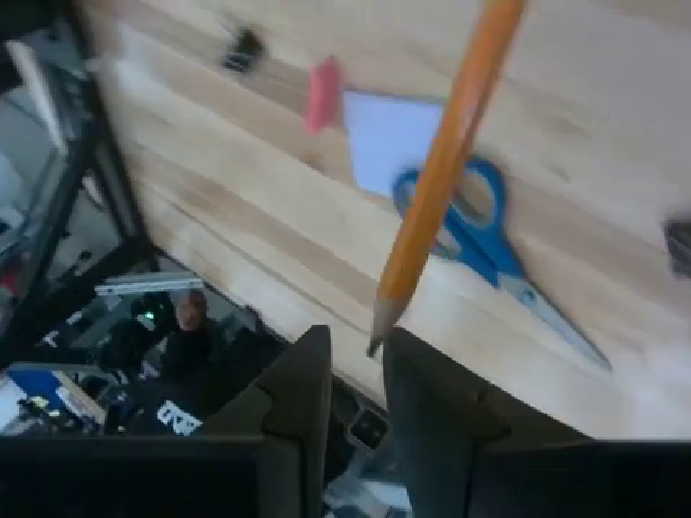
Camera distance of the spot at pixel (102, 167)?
0.578 m
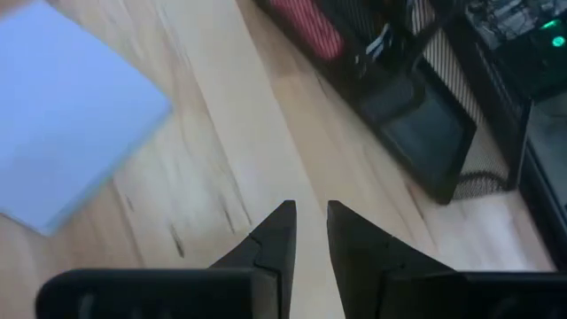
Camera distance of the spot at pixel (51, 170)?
0.115 m
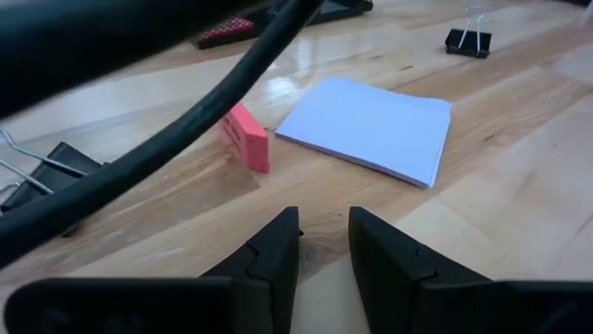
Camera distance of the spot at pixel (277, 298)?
0.064 m
